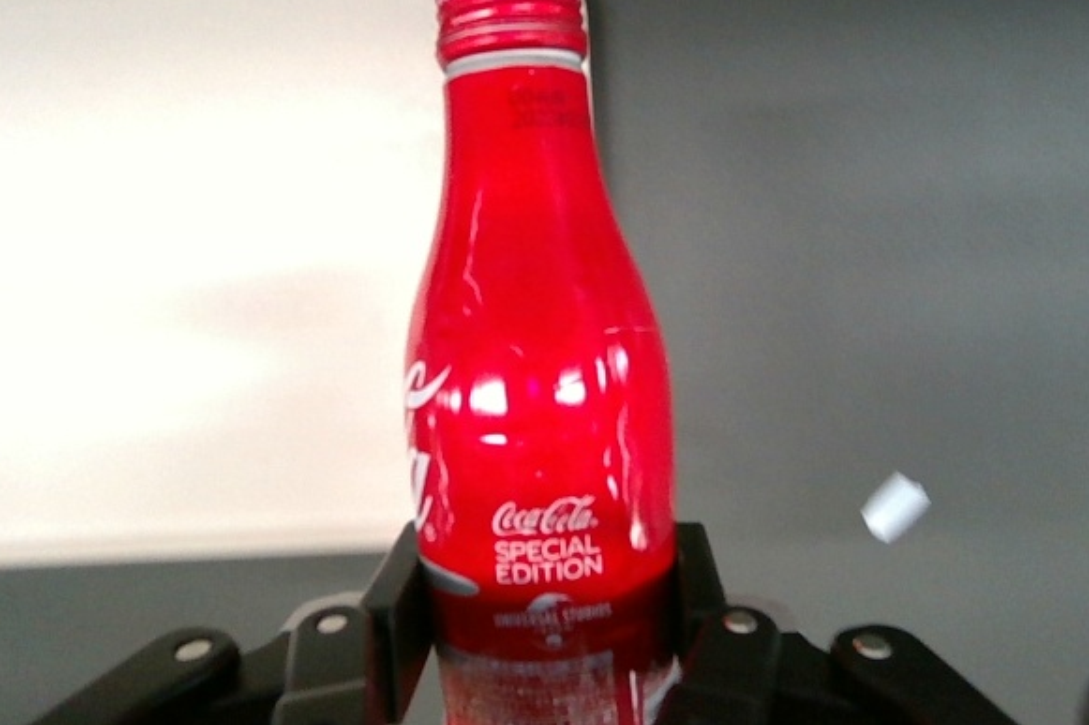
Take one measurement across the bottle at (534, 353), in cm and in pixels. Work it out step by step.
Real span ≈ 4.3 cm
Endpoints: (407, 360), (663, 347)
Apparent span = √((663 - 407)² + (360 - 347)²) = 256 px
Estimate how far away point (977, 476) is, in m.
0.349
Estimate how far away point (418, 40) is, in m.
0.304
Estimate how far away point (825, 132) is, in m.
0.314
